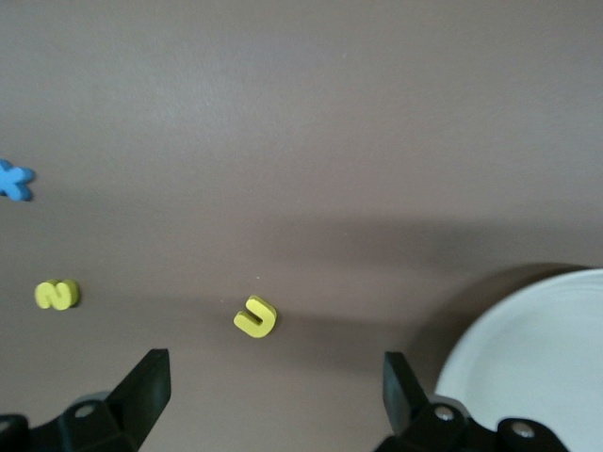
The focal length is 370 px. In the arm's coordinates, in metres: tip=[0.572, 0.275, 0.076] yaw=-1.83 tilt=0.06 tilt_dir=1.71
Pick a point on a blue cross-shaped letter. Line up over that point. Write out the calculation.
Blue cross-shaped letter: at (15, 178)
Spot straight below the gripper: (294, 297)
Gap right in the picture: about -0.180 m
Gap up in the picture: about 0.084 m
Picture right, in the arm's axes = (cos(yaw), sin(yaw)) = (cos(-1.83), sin(-1.83)) = (-0.256, -0.967)
Picture up, in the arm's axes = (-sin(yaw), cos(yaw)) = (0.967, -0.256)
Move = gap right * picture right + gap up * picture up = -0.180 * (-0.256, -0.967) + 0.084 * (0.967, -0.256) = (0.127, 0.153) m
Goal = tip + move = (0.572, 0.275) + (0.127, 0.153) = (0.699, 0.428) m
Length of the move = sqrt(0.127^2 + 0.153^2) = 0.199 m
Already lined up (within 0.02 m)? 0.199 >= 0.02, so no
